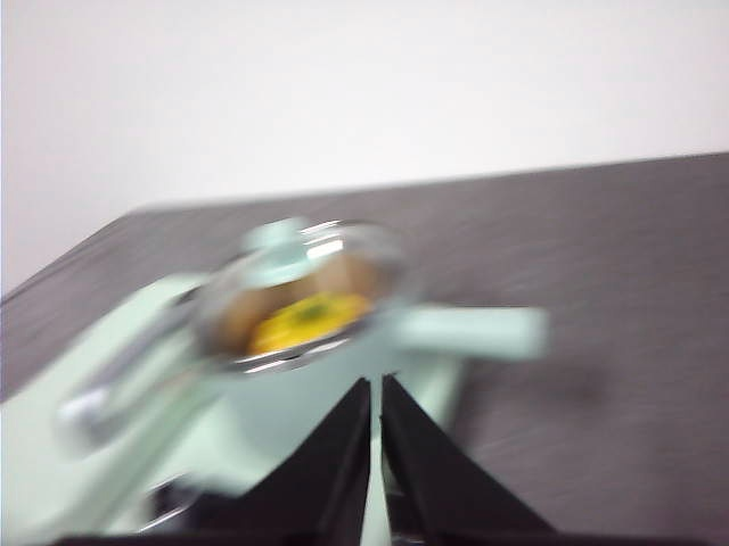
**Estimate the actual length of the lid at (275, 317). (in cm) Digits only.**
15.1

